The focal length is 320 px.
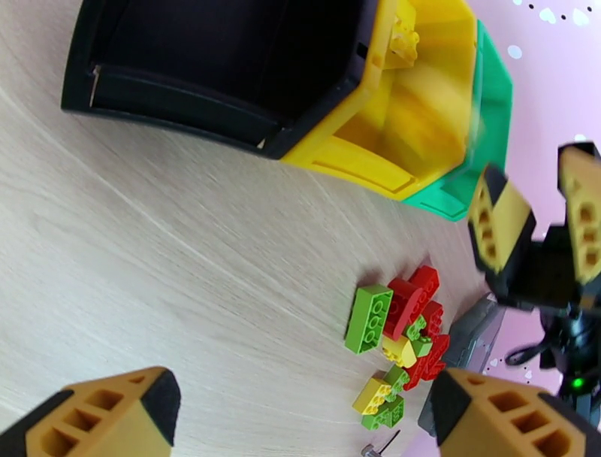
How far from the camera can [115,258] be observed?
15.4 cm

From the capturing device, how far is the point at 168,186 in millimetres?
165

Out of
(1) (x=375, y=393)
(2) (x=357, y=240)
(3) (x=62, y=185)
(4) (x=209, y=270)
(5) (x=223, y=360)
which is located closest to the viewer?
(3) (x=62, y=185)

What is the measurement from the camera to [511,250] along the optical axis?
174 mm

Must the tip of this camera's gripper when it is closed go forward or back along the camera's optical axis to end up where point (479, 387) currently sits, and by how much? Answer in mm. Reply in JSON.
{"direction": "back", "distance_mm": 18}

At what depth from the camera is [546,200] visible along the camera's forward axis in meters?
0.477

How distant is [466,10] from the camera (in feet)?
0.584

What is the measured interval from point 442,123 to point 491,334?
516 millimetres

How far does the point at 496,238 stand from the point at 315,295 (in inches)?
5.89

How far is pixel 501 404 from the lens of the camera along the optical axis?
0.069 meters

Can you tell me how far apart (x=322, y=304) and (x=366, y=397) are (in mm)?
178

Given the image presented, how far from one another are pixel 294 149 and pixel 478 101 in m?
0.161

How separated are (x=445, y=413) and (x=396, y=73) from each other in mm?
263

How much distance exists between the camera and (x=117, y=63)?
0.124 metres

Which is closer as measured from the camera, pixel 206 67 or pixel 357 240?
pixel 206 67

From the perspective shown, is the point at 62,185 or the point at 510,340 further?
the point at 510,340

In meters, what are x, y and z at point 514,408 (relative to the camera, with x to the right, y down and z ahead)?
(0.060, 0.049, 0.062)

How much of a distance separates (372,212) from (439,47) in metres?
0.162

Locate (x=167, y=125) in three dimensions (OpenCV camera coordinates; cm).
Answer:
(-6.2, -4.9, 12.8)

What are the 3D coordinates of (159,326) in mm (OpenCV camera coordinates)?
(-91, 59, 180)

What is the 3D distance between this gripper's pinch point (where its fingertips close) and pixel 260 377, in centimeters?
17.5

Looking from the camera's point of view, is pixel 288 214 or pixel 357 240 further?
pixel 357 240

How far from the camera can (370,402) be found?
347 mm

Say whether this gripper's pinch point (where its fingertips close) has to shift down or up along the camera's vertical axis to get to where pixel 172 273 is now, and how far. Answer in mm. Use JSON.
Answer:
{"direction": "up", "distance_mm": 25}

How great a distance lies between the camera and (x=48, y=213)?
123mm

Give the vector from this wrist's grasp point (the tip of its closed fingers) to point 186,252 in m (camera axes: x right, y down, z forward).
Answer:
(-0.072, -0.037, 0.091)

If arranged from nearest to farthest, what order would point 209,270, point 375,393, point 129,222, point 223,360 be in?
point 129,222 < point 209,270 < point 223,360 < point 375,393
